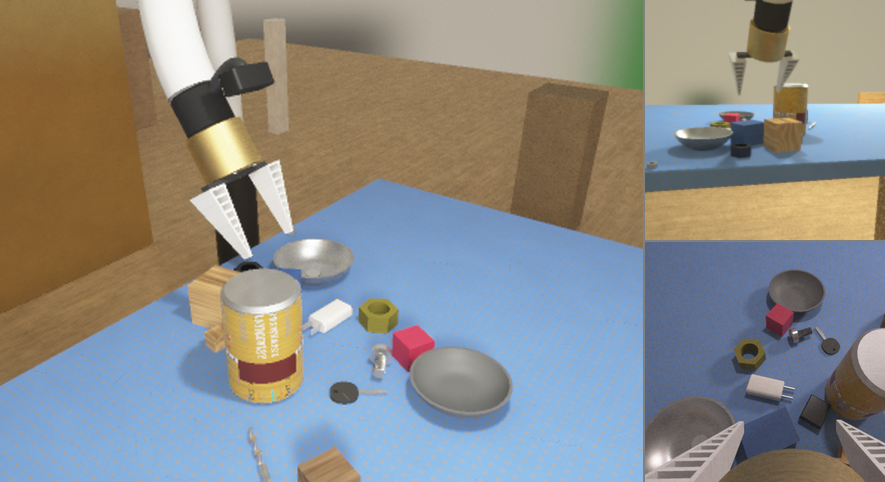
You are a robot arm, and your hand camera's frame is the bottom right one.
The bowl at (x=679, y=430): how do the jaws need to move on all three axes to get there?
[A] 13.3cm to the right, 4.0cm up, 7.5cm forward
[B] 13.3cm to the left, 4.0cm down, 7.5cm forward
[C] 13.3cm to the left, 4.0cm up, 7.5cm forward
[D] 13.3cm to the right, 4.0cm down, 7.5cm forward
B
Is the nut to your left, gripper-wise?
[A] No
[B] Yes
B
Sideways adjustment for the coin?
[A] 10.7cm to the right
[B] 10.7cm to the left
B
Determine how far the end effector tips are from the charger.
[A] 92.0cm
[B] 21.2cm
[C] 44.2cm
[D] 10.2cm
D
